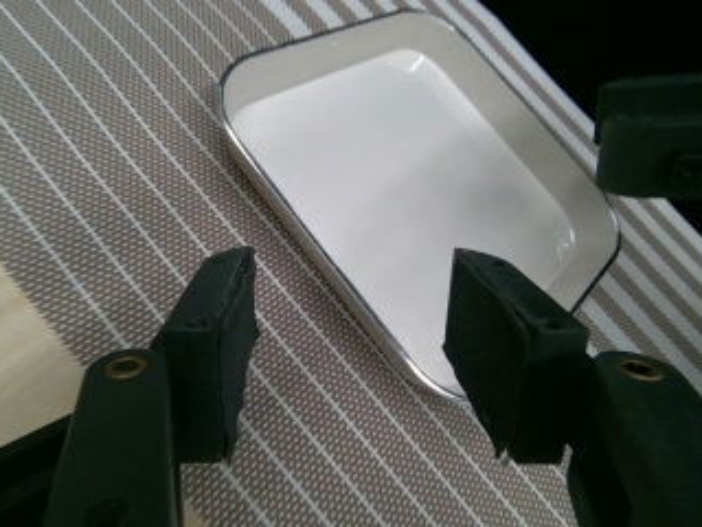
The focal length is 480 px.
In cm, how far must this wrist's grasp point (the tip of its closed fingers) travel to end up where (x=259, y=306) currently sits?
5.4

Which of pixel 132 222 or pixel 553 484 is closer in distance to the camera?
pixel 132 222

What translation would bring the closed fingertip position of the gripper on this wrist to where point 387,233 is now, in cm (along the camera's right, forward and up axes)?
(1.3, 8.2, 1.8)

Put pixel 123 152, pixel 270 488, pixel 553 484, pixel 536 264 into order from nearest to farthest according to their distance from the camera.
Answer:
pixel 270 488 < pixel 123 152 < pixel 553 484 < pixel 536 264

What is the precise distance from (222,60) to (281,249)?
0.088 meters

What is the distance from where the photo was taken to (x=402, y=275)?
18.9 cm

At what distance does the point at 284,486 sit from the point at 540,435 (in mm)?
89

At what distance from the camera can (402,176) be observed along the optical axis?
214mm

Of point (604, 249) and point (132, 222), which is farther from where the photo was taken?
point (604, 249)

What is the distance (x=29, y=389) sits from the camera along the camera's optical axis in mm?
117

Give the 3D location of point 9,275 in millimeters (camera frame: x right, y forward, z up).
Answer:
(-96, 126, -3)

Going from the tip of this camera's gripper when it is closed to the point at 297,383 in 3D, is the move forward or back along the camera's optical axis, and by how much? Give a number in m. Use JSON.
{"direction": "forward", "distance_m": 0.038}

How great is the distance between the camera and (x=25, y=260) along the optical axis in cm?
12.9

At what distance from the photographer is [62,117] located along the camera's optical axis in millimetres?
151

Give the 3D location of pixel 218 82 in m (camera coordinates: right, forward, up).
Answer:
(-0.054, 0.187, 0.073)

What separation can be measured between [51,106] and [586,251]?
0.767 feet

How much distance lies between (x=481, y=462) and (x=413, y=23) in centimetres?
21.1

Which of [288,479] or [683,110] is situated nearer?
[288,479]

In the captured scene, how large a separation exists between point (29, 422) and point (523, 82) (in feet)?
0.986

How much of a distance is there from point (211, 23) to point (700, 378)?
284 mm

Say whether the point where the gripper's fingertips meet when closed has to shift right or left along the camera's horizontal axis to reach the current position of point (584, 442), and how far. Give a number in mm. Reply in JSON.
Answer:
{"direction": "right", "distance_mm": 31}

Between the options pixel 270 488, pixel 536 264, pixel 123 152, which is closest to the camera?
pixel 270 488

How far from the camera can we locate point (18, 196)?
13.5 centimetres

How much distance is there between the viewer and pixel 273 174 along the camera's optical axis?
7.14 inches

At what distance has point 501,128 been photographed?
0.259m

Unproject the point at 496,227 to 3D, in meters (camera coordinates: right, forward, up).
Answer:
(0.067, 0.227, 0.017)

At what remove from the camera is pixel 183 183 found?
162 millimetres
